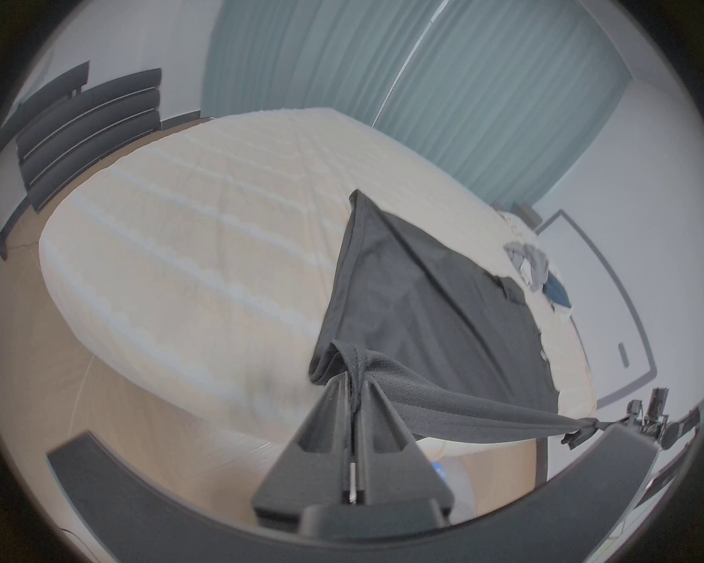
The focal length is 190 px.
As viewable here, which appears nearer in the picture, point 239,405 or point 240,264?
point 239,405

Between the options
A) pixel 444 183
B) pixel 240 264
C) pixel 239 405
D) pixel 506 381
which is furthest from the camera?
pixel 444 183

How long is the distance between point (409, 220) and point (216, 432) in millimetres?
436

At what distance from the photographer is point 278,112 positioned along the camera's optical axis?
1.702 feet

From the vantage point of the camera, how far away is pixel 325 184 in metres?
0.323

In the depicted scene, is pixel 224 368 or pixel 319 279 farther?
pixel 319 279

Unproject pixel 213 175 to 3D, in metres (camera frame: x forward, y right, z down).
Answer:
(0.225, -0.207, -0.161)

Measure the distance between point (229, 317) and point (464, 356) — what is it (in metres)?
0.274

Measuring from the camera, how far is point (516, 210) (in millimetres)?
1496

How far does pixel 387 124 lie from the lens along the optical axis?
1184 mm

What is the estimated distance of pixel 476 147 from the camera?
119.4cm

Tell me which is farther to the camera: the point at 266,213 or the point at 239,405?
the point at 266,213

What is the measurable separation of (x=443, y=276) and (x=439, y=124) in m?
1.553

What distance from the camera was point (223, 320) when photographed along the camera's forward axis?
0.138 m

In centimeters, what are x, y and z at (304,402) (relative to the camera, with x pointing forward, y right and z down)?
(13.5, -3.7, 9.6)

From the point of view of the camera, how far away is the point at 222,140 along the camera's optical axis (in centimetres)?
28.6

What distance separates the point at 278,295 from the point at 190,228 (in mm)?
128

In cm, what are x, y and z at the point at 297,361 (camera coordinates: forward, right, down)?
(14.8, -4.3, 6.6)

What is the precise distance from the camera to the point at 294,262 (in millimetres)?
202

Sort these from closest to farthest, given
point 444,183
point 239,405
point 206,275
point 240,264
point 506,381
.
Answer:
1. point 239,405
2. point 206,275
3. point 240,264
4. point 506,381
5. point 444,183

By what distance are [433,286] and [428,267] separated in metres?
0.033

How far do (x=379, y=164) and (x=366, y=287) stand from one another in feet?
1.597

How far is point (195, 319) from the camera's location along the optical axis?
0.420ft
